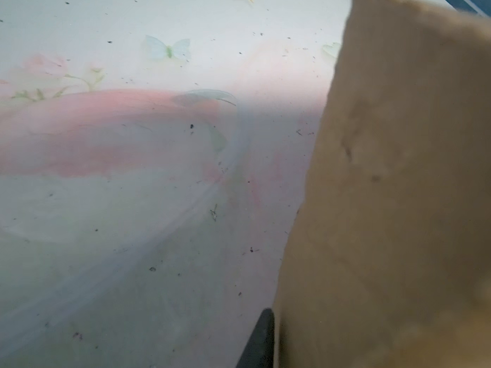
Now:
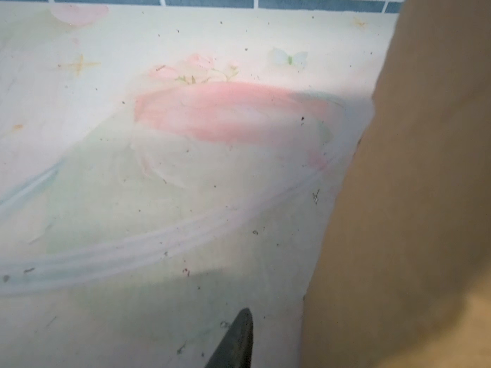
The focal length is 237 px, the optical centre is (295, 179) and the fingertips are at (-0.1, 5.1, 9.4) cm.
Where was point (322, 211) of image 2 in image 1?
[222, 227]
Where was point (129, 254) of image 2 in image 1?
out of view
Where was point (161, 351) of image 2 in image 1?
out of view
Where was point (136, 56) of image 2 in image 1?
out of view
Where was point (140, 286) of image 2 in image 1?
out of view
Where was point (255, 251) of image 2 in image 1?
[155, 289]
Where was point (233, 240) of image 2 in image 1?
[128, 285]
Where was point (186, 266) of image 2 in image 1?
[76, 329]
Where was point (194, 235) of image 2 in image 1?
[80, 294]
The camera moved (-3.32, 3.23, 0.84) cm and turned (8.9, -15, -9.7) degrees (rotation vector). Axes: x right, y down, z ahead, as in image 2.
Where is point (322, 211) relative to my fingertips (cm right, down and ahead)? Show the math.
In image 1: (222, 227)
Lens distortion: small
Corrected for the turn = (222, 227) rotated by (-8.9, 15, 9.7) degrees = (275, 256)
Shift in x = 275 - 322 = -47 px
Pixels from centre = 275 - 295 = -20 px
Depth = (focal length · move right - pixels from centre · move ahead) / shift = (237 · (-3.32) - (-20) · 0.84) / (-47) = (-786.84 - (-16.8)) / (-47) = -770.04 / (-47) = 16.4 cm
Right of the camera = (x - centre x) · depth / focal length = (322 - 295) · 16.4 / 237 = 1.9 cm
Down from the camera = (y - centre y) · depth / focal length = (211 - 179) · 16.4 / 237 = 2.2 cm
From the fingertips = (right, down, depth) - fingertips = (1.9, 2.2, 16.4) - (-0.1, 5.1, 9.4) = (2.0, -2.9, 7.0) cm
Between the fingers? no
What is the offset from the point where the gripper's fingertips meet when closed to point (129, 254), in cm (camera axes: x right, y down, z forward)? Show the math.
In image 1: out of view, so can't triangulate
Depth by eye ≈ 13.5 cm
Right of the camera ≈ -9.4 cm
Down from the camera ≈ 3.9 cm
From the fingertips = (right, down, depth) - fingertips = (-9.4, 3.9, 13.5) - (-0.1, 5.1, 9.4) = (-9.3, -1.2, 4.1) cm
Between the fingers? no
